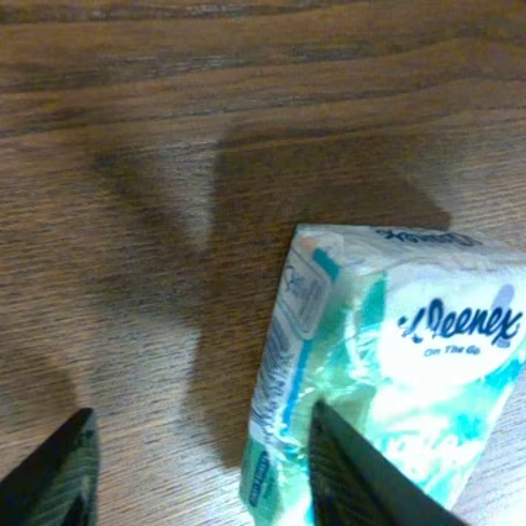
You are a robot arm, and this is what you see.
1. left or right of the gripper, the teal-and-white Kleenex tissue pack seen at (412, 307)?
I'm going with right.
